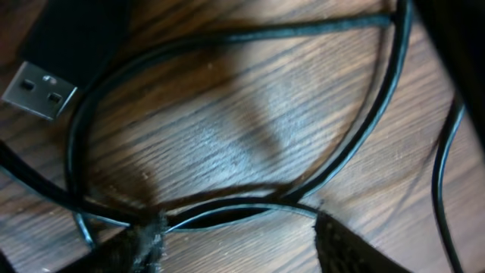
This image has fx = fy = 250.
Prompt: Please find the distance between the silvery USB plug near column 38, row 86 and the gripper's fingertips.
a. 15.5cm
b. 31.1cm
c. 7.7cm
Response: c

